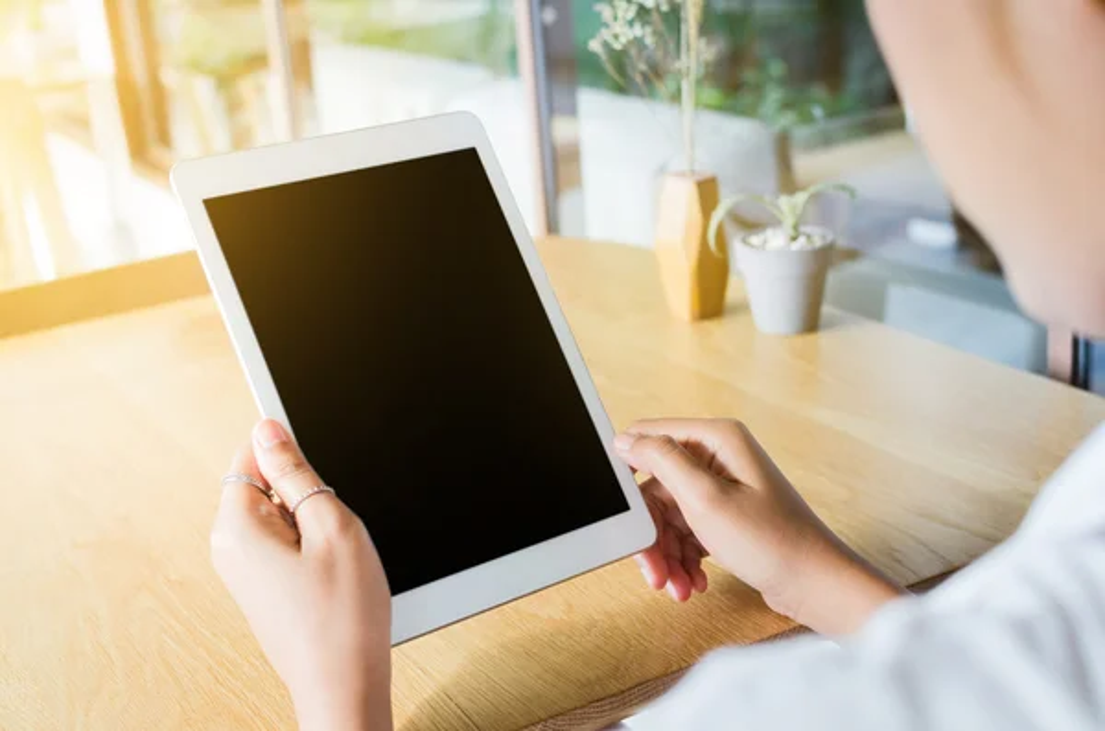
How far is the spot at 1067,151 from where the picture was taken in centimetres? Number only.
Answer: 70.9
Give me the depth of the white tablet at pixel 418,358. (Unit: centimetres) Number only.
Answer: 98.9
The green leafy plant at pixel 778,208 — depth in centimetres? Number only.
Answer: 131.2
